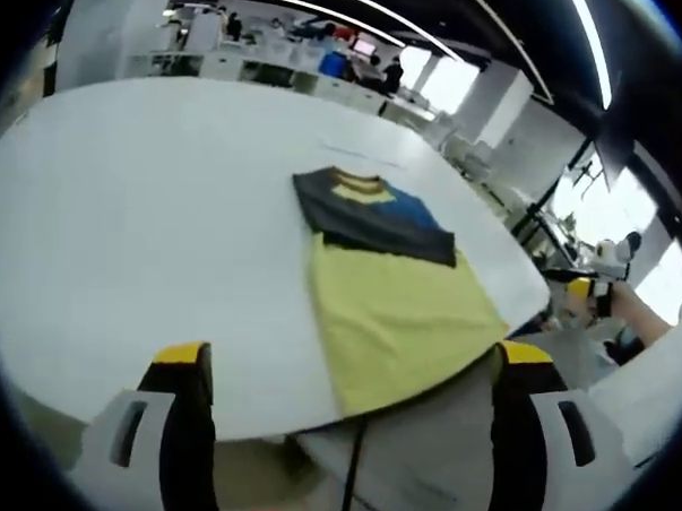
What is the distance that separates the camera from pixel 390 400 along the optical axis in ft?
0.73

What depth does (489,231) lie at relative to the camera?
67.4cm

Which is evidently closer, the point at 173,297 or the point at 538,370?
the point at 538,370

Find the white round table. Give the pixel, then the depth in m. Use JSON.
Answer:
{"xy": [148, 216], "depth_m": 0.245}

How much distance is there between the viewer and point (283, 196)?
382 millimetres

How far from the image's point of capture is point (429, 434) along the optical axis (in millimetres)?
215

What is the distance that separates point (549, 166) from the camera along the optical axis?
3.04 meters

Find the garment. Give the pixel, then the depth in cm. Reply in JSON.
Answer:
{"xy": [393, 305], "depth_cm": 31.4}

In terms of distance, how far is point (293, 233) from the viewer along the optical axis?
0.34m

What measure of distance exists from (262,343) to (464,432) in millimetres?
285

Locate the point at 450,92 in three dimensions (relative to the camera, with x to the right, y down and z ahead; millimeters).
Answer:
(2702, -4049, 4488)

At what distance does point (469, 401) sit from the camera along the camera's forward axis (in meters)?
0.27

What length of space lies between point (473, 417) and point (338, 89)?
2633mm

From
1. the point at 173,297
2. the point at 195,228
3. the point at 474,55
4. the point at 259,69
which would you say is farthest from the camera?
the point at 474,55

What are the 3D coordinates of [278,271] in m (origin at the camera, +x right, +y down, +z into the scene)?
(-0.075, 0.020, 0.284)

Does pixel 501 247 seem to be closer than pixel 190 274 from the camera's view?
No

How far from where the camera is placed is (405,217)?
1.583 ft

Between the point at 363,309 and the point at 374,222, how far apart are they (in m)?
0.18

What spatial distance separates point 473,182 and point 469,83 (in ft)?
8.55
